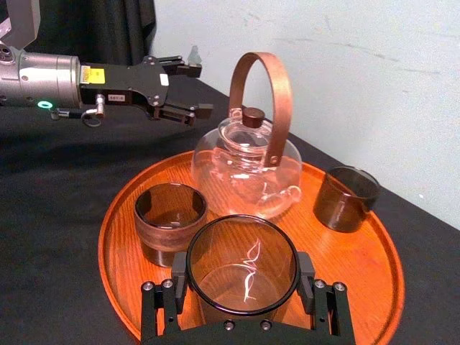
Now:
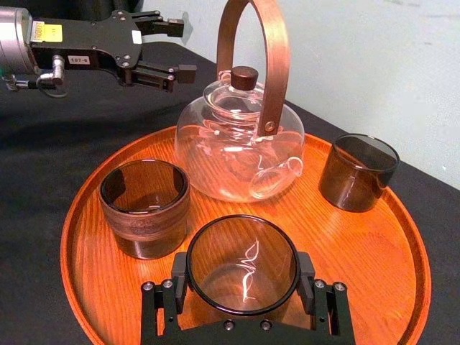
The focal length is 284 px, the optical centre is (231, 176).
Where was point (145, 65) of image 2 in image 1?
[171, 104]
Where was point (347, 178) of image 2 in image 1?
[337, 203]
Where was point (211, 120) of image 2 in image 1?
[223, 150]
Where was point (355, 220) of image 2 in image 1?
[343, 239]
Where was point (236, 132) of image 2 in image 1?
[245, 162]
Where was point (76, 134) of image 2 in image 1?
[100, 155]
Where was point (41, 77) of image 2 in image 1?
[86, 112]
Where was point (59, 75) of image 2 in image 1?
[101, 111]
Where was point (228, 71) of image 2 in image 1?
[239, 109]
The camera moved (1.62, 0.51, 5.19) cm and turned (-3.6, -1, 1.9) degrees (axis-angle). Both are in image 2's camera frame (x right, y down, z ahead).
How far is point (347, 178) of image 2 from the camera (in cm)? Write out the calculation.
In image 1: (337, 203)
Lens distortion: small
Without the rotation = (337, 203) rotated by (3.6, 1, -1.9) degrees = (343, 182)
Shift in x = 343 - 347 = -4 px, too small to triangulate
Depth by eye: about 28.3 cm
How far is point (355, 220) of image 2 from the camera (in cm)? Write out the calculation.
In image 1: (343, 239)
Lens distortion: small
Without the rotation = (343, 239) rotated by (3.6, 1, -1.9) degrees = (349, 217)
Shift in x = 349 - 355 = -6 px, too small to triangulate
Depth by eye: about 29.0 cm
